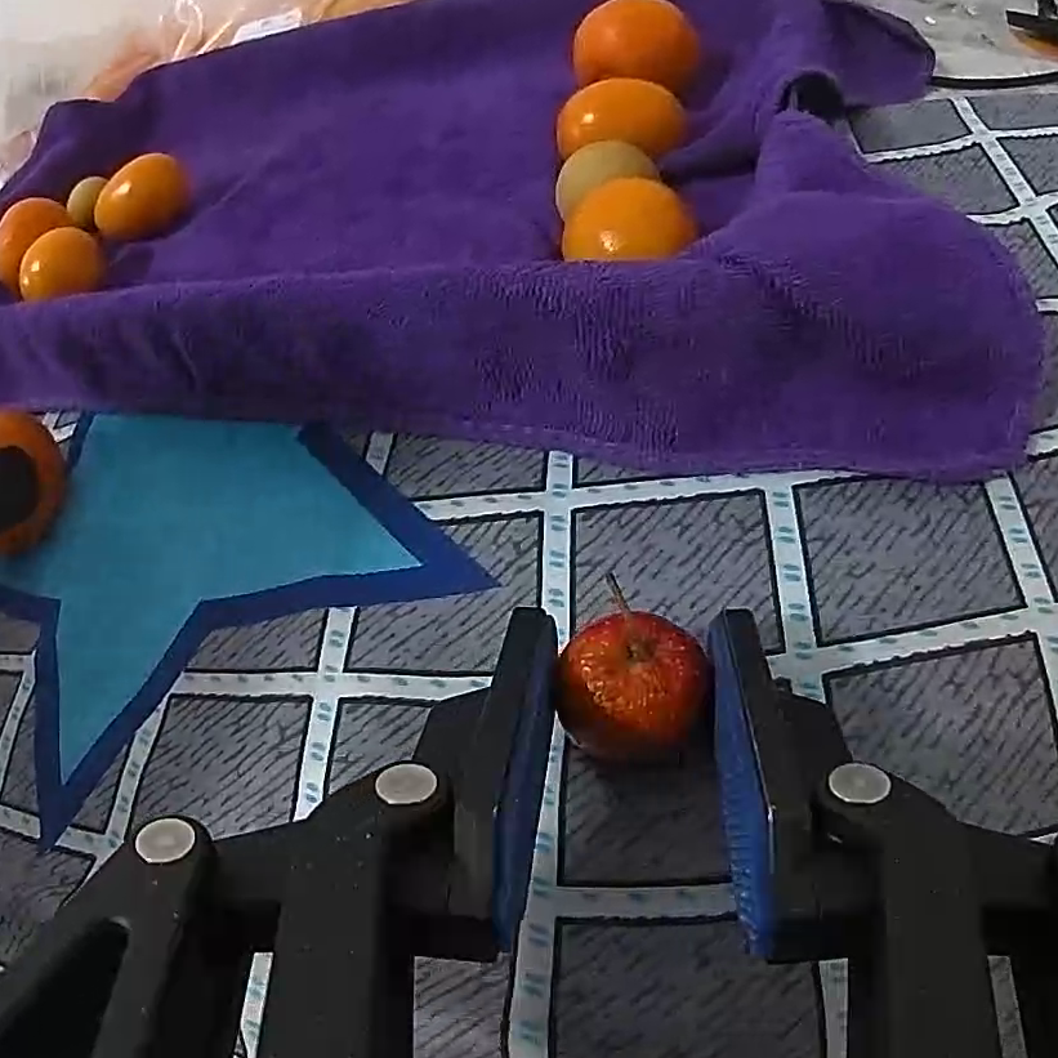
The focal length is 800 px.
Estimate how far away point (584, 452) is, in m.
0.161
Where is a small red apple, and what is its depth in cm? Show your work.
Pixel: (633, 673)
Edges: (568, 644), (693, 728)
Size in the image = √((693 - 568)² + (728 - 644)²) = 151 px
Actual size ≈ 2.1 cm
Depth = focal length × actual size / size in the image = 800 × 2.1 / 151 = 11.1 cm
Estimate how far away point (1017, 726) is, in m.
0.109
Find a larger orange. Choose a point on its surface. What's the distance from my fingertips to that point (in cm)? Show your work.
Where the fingertips would meet: at (637, 650), depth ≈ 12.9 cm
Larger orange: at (626, 219), depth ≈ 16.8 cm
Forward = object depth - fingertip depth = 16.8 - 12.9 = 3.9 cm
Right of the fingertips ≈ -0.2 cm
Down from the fingertips ≈ -8.2 cm
Straight-line distance = √(forward² + right² + down²) = √(3.9² + (-0.2)² + (-8.2)²) = 9.1 cm
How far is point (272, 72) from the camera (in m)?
0.321
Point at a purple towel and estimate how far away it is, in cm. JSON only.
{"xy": [727, 365], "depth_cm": 14.4}
